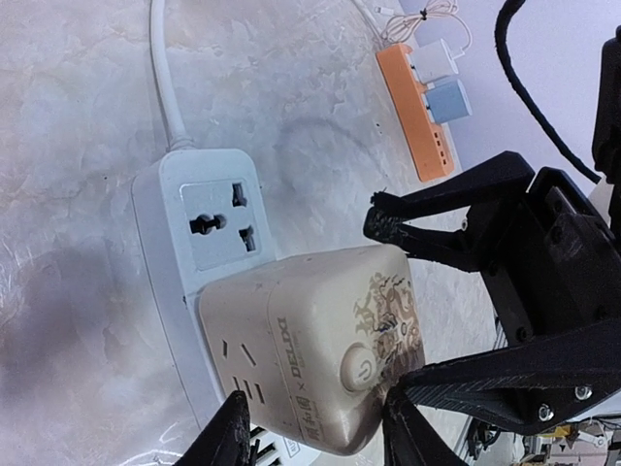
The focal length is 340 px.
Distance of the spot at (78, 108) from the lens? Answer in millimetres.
120 mm
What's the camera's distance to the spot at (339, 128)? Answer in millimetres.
264 mm
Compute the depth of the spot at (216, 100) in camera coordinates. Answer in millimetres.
178 mm
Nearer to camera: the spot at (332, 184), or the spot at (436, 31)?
The spot at (332, 184)
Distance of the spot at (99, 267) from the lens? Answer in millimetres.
122 mm
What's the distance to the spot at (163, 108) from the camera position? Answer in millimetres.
149 mm
